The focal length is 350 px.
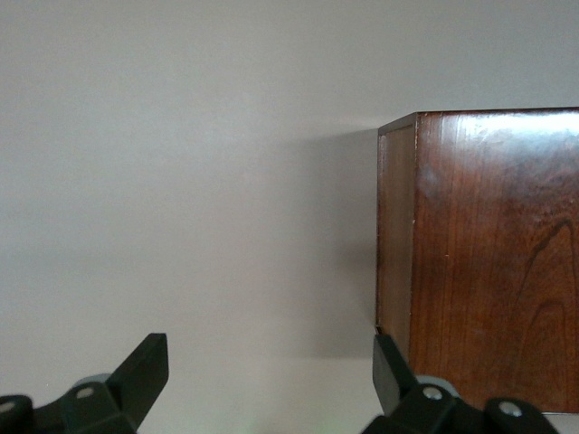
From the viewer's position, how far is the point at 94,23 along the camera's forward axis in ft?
1.829

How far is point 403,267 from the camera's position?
41.4 centimetres

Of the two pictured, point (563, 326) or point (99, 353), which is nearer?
point (563, 326)

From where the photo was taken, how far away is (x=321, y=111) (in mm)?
564

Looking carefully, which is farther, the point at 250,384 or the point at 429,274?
the point at 250,384

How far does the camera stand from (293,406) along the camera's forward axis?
0.659m

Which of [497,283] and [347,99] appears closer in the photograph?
[497,283]

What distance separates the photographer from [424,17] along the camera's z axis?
20.93 inches

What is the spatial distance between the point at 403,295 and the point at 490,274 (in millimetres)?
98

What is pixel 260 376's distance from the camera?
65.1cm

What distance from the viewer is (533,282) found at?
37.8 centimetres

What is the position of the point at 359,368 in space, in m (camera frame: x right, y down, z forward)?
(0.123, 0.269, 0.637)

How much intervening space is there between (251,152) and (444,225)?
0.332 meters

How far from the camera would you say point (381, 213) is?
562 mm

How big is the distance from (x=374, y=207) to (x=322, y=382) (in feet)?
1.104

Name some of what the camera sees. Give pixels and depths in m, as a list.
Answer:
- box (488,253): 0.375 m

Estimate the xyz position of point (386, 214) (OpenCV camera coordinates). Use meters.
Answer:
(0.140, -0.009, 0.520)

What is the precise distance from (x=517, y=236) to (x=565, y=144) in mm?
103
